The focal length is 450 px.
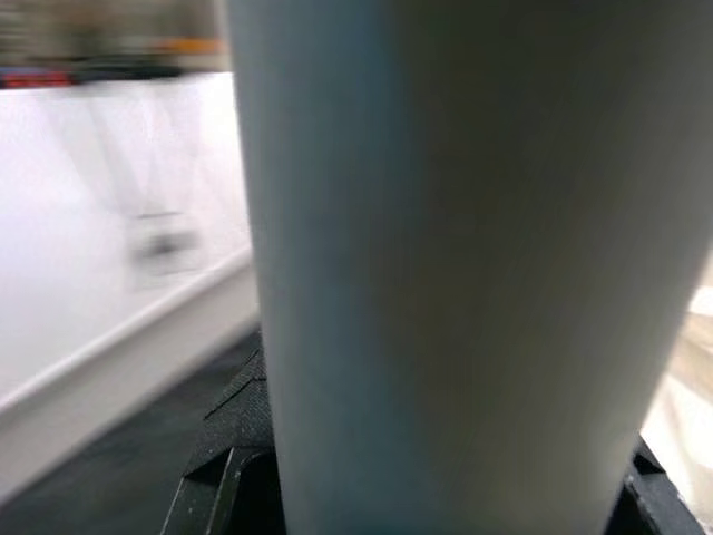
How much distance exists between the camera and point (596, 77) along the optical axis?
3.8 cm

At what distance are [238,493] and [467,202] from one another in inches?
1.97

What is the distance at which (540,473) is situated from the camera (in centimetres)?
5.6

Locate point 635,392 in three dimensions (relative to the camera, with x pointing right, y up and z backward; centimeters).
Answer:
(3.4, -1.6, -5.4)

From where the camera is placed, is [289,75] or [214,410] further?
[214,410]

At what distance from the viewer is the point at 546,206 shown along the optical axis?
0.041 m

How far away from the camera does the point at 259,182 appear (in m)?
0.050

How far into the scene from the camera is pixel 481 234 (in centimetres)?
4.2

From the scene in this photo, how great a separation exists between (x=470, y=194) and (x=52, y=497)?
0.974 feet

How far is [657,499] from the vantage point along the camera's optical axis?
2.47 inches

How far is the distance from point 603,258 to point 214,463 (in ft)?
0.185

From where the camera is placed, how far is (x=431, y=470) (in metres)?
0.055

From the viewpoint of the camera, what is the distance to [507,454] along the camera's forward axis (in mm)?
53

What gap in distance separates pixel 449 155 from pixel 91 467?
30.0 cm

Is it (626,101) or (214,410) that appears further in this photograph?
(214,410)

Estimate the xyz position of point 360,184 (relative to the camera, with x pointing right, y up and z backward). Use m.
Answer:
(0.001, 0.007, -0.042)

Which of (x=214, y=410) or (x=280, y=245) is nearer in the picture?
(x=280, y=245)

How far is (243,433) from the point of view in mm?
66

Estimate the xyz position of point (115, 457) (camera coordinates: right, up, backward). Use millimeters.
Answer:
(-141, -116, -266)
